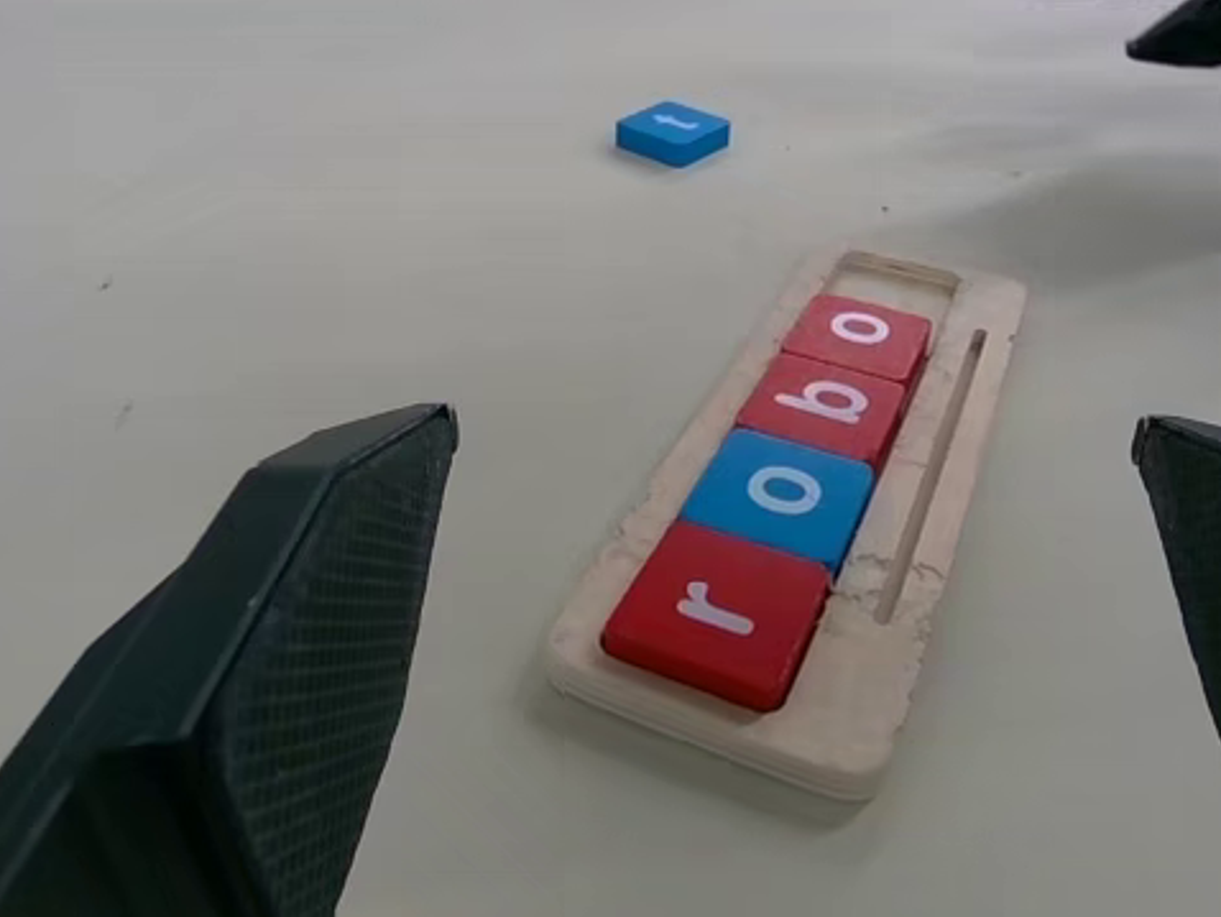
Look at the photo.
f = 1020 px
[request] The blue block located at (770,491): which way does the narrow groove have to move to get there, right or left? Format: JSON
[reply] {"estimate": "left"}
[request] Down or up: in the picture, where is the narrow groove compared with the blue block located at (770,491)? Format: JSON
[reply] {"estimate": "up"}
[request] Would a finger opening of 0.02 metres be too small for the blue block located at (770,491)? Format: JSON
[reply] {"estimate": true}
